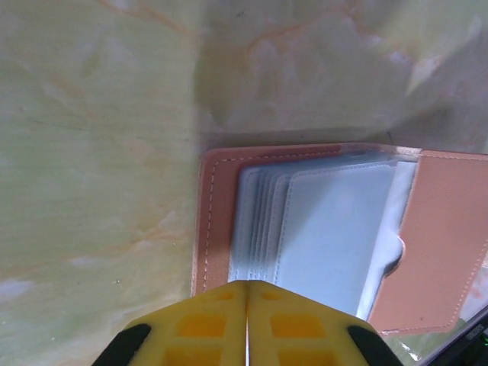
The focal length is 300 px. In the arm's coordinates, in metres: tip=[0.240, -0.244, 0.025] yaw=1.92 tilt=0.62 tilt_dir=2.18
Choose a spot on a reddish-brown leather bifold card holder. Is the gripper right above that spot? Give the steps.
Reddish-brown leather bifold card holder: at (419, 297)
Going straight down, the gripper lands at: (247, 276)
Offset right in the image ≈ 0.102 m
Offset up in the image ≈ -0.050 m
Image right, in the arm's axes = (cos(yaw), sin(yaw)) = (cos(1.92), sin(1.92)) = (-0.342, 0.940)
Image up, in the arm's axes = (-sin(yaw), cos(yaw)) = (-0.940, -0.342)
Move = offset right * image right + offset up * image up = 0.102 * (-0.342, 0.940) + (-0.050) * (-0.940, -0.342) = (0.012, 0.113) m
Target = tip + move = (0.240, -0.244) + (0.012, 0.113) = (0.252, -0.131) m
Distance to move = sqrt(0.012^2 + 0.113^2) = 0.114 m
Lined up (within 0.02 m)? 0.114 >= 0.02, so no
